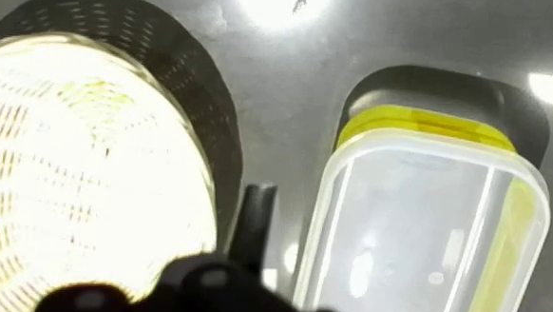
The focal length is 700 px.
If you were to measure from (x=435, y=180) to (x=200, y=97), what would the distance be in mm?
140

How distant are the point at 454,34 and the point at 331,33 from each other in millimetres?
65

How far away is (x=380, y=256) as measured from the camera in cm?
41.9

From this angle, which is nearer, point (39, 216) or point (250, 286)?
point (250, 286)

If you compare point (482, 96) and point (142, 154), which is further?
point (142, 154)

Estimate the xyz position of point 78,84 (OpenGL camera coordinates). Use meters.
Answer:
(-0.109, 0.040, -0.397)

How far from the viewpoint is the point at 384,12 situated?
1.175ft

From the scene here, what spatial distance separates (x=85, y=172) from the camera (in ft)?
1.387

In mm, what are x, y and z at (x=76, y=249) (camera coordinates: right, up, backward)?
(-123, -58, -447)

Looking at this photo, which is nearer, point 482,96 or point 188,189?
point 482,96

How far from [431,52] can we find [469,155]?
6.8 centimetres

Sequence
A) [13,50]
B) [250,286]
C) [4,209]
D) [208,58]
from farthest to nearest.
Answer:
[4,209] > [208,58] > [13,50] > [250,286]

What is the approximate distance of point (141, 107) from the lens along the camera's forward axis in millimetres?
398

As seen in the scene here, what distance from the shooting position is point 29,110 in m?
0.399

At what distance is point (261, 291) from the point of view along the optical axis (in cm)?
11.4

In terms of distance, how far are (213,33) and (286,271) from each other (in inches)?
6.19

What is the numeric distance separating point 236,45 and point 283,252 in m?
0.134

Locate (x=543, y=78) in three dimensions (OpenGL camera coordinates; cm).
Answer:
(14.3, 4.2, -36.3)

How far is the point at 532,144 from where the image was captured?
38.1cm

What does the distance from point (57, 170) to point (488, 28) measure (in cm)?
26.0

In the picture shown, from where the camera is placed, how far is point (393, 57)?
369 millimetres

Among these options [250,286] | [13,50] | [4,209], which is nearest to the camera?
[250,286]

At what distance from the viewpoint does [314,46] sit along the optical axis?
14.64 inches
